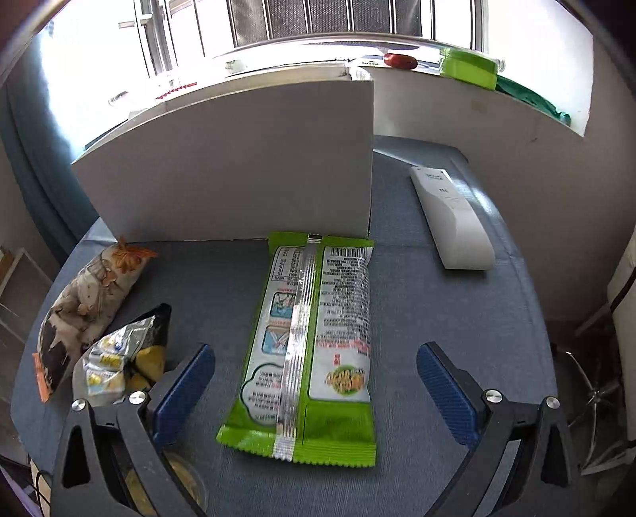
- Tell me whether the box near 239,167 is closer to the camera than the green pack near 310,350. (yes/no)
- no
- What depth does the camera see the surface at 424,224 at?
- approx. 192 millimeters
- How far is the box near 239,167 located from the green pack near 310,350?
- approx. 119 millimeters
